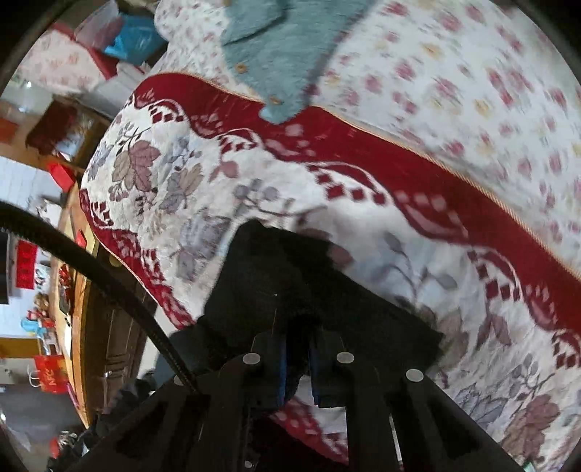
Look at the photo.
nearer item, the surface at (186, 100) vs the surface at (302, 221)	the surface at (302, 221)
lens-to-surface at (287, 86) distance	302 millimeters
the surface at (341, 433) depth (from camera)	227 millimeters
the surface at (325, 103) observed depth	319 millimeters
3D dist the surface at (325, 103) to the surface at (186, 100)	337 millimeters
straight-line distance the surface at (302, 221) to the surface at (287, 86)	244 millimeters
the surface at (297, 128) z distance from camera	326 millimeters
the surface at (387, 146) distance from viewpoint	302 millimeters
